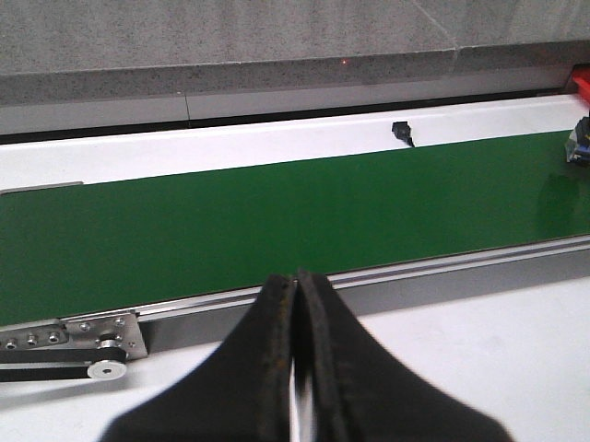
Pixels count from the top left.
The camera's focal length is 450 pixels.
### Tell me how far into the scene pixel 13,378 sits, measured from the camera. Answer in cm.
33.4

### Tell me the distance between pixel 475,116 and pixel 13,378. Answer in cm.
64.0

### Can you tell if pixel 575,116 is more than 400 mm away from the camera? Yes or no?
yes

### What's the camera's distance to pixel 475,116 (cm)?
67.8

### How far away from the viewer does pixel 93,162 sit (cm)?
57.1

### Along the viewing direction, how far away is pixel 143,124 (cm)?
62.1

